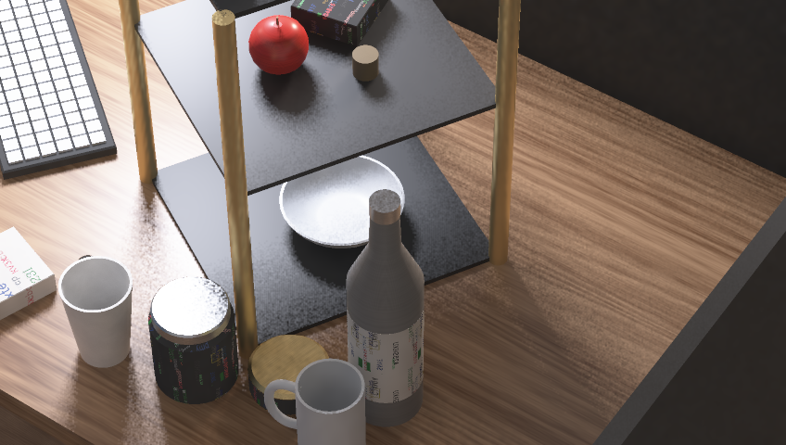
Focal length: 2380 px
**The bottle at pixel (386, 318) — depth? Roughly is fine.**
230 centimeters

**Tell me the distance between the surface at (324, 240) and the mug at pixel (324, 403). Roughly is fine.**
24 centimeters

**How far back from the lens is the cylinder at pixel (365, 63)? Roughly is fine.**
240 centimeters

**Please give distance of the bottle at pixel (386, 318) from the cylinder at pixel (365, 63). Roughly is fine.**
27 centimeters

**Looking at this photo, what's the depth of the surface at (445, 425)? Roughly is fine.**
243 centimeters

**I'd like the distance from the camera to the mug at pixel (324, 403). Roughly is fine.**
241 centimeters

